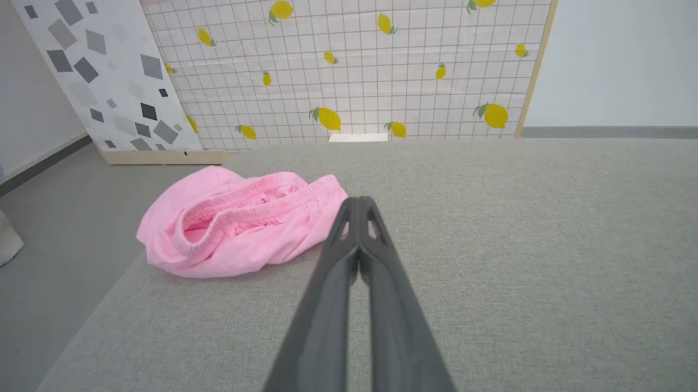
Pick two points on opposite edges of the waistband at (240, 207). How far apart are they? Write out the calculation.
Real size ≈ 14.6 cm
Edges: (172, 238), (303, 180)
Apparent size = sqrt((303 - 172)^2 + (238 - 180)^2) = 143 px
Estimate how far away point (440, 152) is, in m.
0.445
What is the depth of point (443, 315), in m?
0.229
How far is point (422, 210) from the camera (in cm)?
32.9
